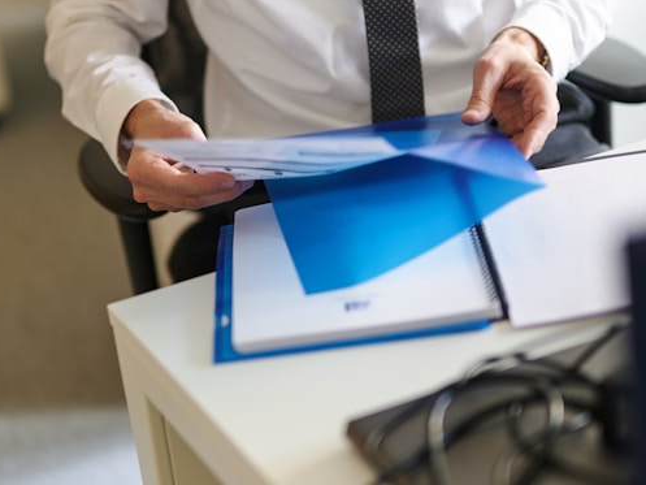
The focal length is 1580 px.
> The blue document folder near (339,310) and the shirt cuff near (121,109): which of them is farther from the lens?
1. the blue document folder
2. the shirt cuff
2
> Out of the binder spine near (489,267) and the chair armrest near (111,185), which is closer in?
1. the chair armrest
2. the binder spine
2
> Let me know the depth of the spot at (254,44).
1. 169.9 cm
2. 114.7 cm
1
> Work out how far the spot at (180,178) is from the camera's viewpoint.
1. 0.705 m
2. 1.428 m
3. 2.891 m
2
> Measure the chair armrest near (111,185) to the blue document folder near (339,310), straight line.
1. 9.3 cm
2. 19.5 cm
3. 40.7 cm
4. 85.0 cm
3
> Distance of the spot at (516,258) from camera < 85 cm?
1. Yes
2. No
2
